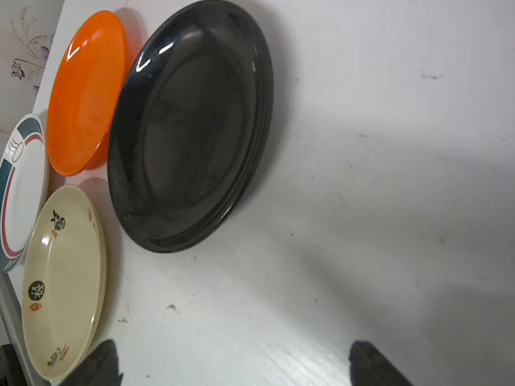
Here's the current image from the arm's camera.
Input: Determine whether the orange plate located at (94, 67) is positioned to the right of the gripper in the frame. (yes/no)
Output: no
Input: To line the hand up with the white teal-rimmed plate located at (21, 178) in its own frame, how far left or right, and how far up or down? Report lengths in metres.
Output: 0.279 metres to the left, 0.088 metres down
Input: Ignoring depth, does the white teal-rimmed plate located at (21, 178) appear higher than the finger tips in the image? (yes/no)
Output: yes
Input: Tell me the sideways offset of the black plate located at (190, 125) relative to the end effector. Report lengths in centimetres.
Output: 2.7 centimetres to the left
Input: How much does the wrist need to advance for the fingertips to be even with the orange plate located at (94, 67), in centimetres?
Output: 25.3 centimetres
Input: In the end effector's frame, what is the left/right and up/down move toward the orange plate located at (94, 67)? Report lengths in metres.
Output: 0.135 metres to the left, 0.049 metres up
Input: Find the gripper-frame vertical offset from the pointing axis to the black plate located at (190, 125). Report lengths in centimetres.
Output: 2.9 centimetres up
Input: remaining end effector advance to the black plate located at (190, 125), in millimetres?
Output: 137 millimetres
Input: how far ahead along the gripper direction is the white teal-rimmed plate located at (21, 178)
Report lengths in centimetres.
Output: 30.2 centimetres
